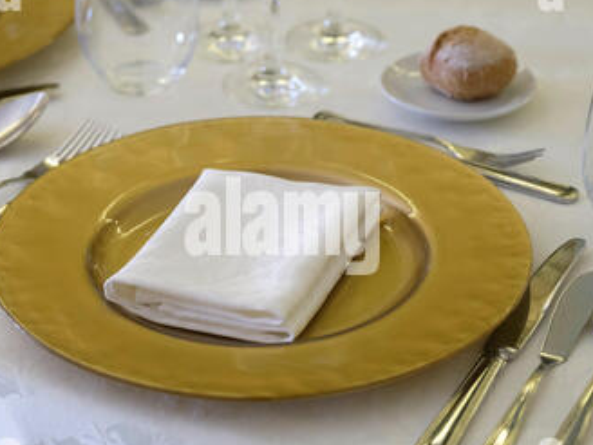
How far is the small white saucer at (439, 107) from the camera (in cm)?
108.4
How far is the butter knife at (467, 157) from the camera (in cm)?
94.1
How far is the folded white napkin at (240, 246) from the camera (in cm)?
76.5
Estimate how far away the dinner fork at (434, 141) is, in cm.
99.0
